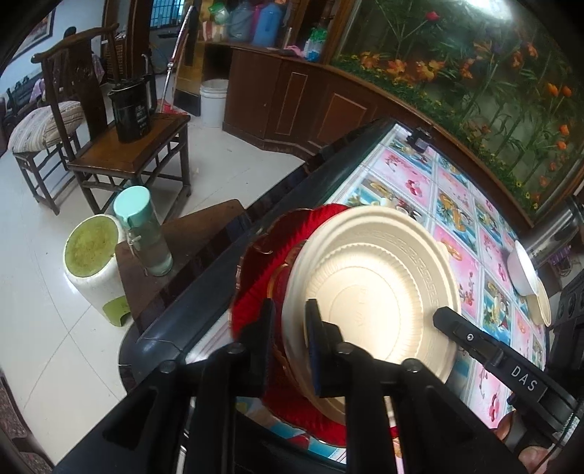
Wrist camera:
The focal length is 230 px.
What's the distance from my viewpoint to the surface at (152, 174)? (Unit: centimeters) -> The surface at (152, 174) sits about 67.6 centimeters away.
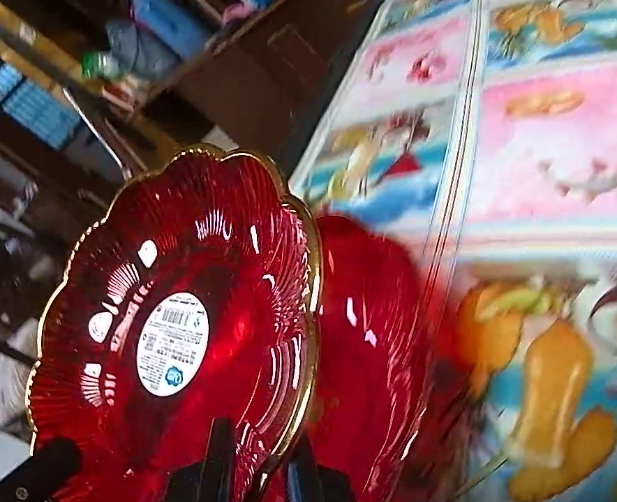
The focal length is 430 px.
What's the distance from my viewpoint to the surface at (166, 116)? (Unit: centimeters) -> The surface at (166, 116) sits about 192.4 centimeters away.
